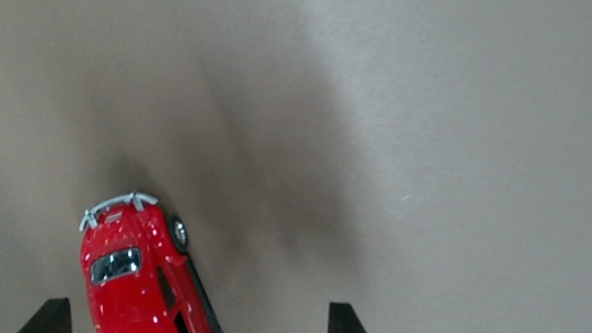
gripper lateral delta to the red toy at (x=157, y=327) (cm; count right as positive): -2.0
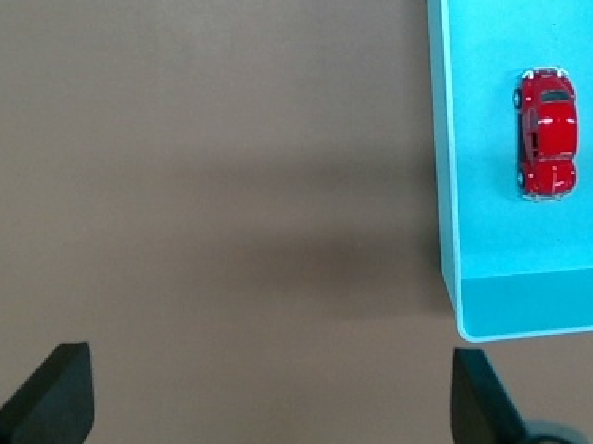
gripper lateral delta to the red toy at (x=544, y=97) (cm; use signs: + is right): 19.8
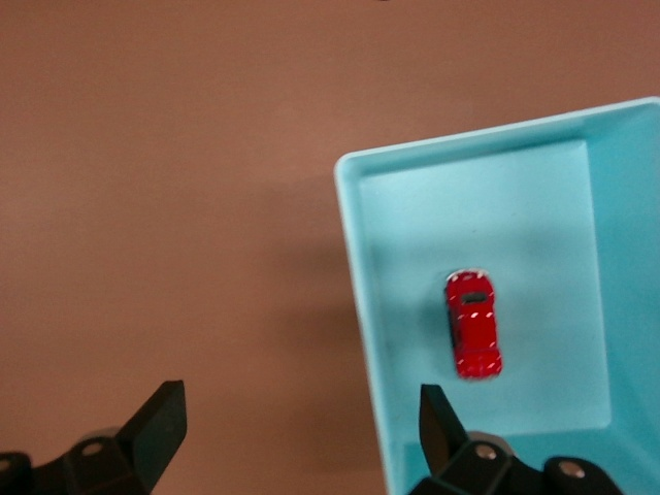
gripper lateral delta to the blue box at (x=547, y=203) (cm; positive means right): 22.2
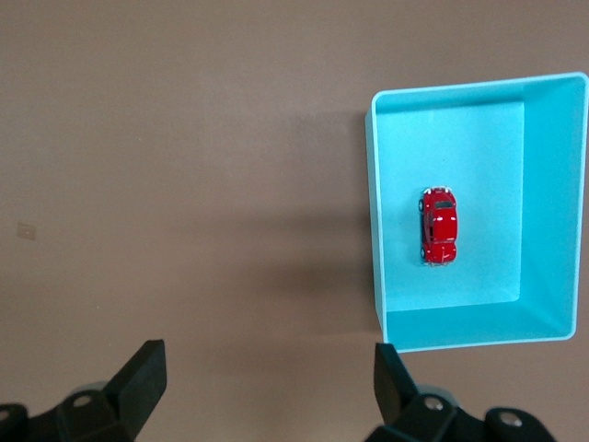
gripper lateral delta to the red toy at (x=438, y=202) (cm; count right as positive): 20.7
